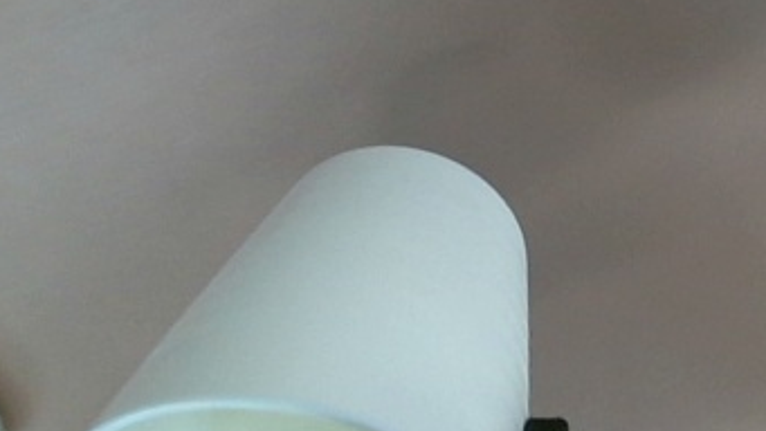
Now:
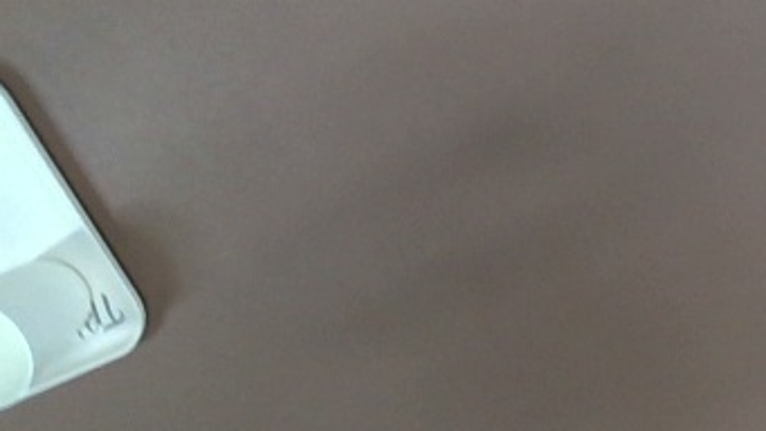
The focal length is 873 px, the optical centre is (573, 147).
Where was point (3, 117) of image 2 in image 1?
out of view
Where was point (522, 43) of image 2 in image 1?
out of view
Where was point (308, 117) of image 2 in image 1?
[174, 85]
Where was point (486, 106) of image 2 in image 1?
[510, 34]
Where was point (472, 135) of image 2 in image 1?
[490, 92]
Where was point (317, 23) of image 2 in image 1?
out of view
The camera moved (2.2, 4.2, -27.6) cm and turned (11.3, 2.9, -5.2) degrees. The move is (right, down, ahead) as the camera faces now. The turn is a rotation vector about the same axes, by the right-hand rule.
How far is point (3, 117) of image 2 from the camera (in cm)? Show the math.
In image 1: out of view, so can't triangulate
Depth by eye: about 56.2 cm
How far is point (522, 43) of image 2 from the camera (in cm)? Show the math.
In image 1: out of view, so can't triangulate
Depth by eye: about 53.5 cm
